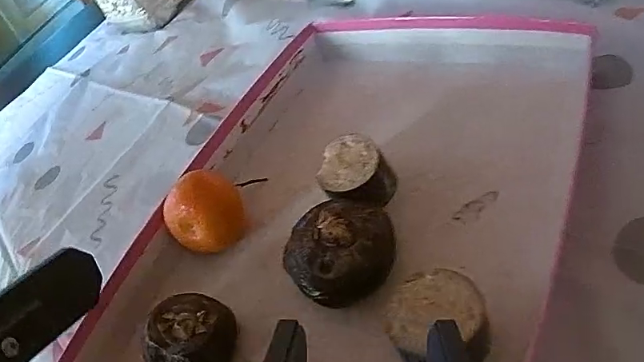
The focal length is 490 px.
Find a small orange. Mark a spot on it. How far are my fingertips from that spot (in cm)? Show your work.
Where the fingertips would meet: at (367, 336), depth ≈ 12.9 cm
Small orange: at (205, 216), depth ≈ 22.3 cm
Forward = object depth − fingertip depth = 22.3 − 12.9 = 9.4 cm
Right of the fingertips ≈ -7.5 cm
Down from the fingertips ≈ -2.9 cm
Distance = √(forward² + right² + down²) = √(9.4² + (-7.5)² + (-2.9)²) = 12.4 cm
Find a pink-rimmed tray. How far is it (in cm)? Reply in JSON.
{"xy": [476, 108], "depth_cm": 25.5}
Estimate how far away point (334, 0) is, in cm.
40.3
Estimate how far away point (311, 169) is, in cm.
26.4
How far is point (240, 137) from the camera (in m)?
0.279
